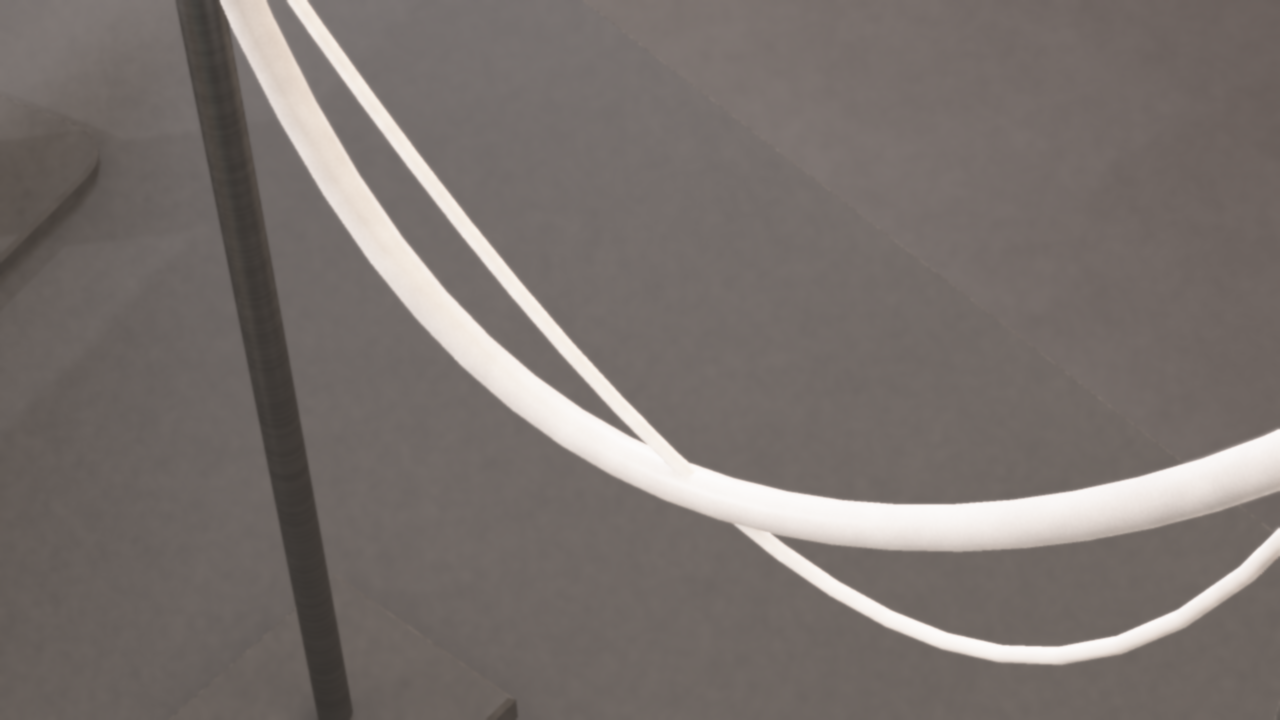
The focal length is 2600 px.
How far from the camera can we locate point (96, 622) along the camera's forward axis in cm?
99.8

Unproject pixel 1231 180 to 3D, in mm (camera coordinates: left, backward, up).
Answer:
(-477, -2095, 145)

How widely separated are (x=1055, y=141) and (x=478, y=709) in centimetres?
128.6

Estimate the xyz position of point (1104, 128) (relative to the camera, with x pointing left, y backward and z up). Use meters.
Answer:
(-0.382, -2.140, 0.191)

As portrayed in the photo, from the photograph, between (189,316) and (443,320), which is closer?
(443,320)

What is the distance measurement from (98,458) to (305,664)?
0.151 metres

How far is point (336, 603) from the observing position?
983 millimetres

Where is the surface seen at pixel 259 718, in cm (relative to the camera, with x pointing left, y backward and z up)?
(13.9, -94.8, -13.1)

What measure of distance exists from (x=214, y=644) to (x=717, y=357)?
0.795 ft

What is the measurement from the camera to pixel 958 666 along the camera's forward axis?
3.196ft

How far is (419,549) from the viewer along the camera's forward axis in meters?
1.018

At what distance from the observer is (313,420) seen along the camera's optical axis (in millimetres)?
1066

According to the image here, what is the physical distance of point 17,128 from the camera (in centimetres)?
117.7

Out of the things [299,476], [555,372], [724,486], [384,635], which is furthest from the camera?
[555,372]

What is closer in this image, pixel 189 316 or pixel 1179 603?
pixel 1179 603

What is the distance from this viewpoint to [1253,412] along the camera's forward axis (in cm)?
192.5

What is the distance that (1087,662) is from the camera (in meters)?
0.974

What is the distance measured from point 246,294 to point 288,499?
0.096 m

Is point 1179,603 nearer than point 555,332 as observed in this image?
No

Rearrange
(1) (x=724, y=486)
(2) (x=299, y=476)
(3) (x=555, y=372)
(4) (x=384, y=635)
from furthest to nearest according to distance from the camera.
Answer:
1. (3) (x=555, y=372)
2. (4) (x=384, y=635)
3. (2) (x=299, y=476)
4. (1) (x=724, y=486)

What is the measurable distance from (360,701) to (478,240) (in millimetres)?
318

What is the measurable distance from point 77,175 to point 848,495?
38.0 cm

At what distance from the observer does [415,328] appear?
1100 mm
